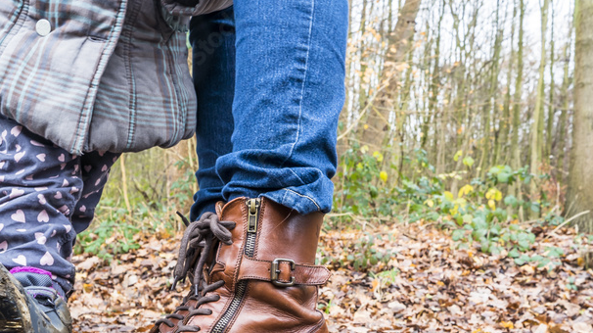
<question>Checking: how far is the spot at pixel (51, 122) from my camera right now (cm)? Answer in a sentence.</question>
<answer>The camera is separated from the spot at pixel (51, 122) by 71.0 cm.</answer>
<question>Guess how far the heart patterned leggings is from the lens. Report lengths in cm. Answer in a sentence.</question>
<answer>The z-distance from the camera to the heart patterned leggings is 73.4 cm.</answer>
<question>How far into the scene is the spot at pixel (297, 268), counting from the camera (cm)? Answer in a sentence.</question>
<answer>Looking through the camera, the spot at pixel (297, 268) is about 66.3 cm away.</answer>
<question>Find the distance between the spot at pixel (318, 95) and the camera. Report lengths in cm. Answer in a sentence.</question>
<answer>As far as I can tell, the spot at pixel (318, 95) is 65.7 cm from the camera.</answer>
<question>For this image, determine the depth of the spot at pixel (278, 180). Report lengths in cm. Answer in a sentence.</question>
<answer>The camera depth at the spot at pixel (278, 180) is 63.9 cm.</answer>
